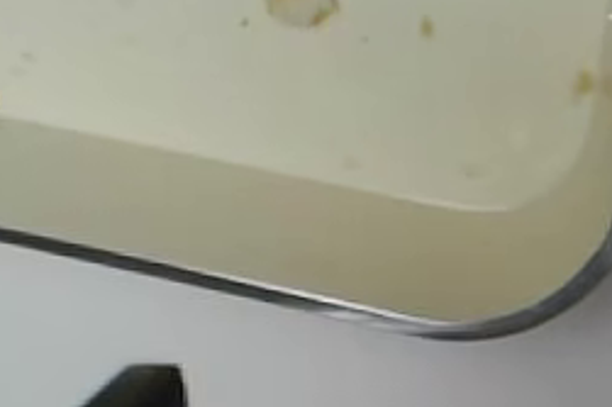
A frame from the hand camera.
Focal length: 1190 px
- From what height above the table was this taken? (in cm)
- 17.5 centimetres.
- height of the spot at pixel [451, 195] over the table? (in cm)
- 0.0 centimetres.
